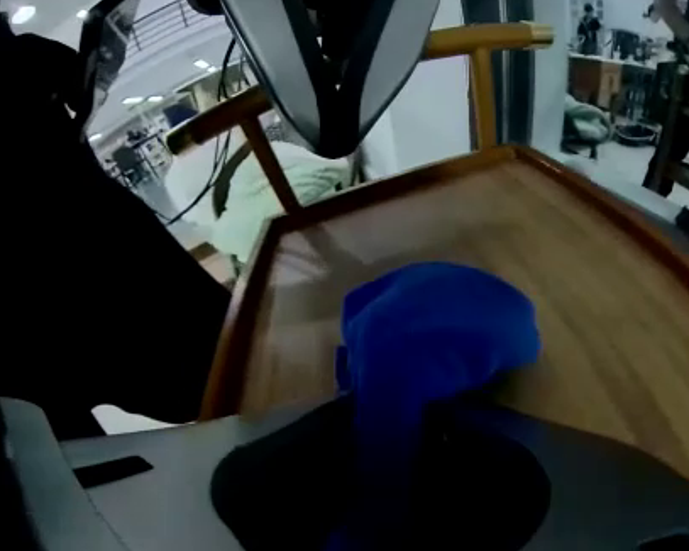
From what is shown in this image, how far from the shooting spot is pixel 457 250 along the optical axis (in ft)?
0.544

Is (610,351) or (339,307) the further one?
(339,307)

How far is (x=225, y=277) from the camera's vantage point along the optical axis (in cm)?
136.4

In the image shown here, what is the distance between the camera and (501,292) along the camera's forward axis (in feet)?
0.338

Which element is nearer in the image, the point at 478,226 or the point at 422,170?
the point at 478,226

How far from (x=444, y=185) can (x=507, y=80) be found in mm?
664

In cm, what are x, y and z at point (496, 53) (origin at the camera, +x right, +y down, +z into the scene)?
(39.1, -60.8, 47.7)

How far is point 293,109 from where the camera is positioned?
7.3 cm

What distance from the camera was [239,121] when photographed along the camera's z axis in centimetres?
21.6

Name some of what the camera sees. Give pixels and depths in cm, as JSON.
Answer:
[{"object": "blue cloth", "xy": [435, 326], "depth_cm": 10.2}]

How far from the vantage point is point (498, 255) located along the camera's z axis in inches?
5.84

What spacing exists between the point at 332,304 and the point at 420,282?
0.074m

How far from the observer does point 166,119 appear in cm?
231.1

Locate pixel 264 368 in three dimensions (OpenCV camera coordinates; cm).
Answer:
(-5.0, 5.7, 15.3)

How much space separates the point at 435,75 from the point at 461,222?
578 millimetres

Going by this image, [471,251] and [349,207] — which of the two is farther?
[349,207]

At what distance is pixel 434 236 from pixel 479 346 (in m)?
0.109

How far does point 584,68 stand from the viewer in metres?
1.593
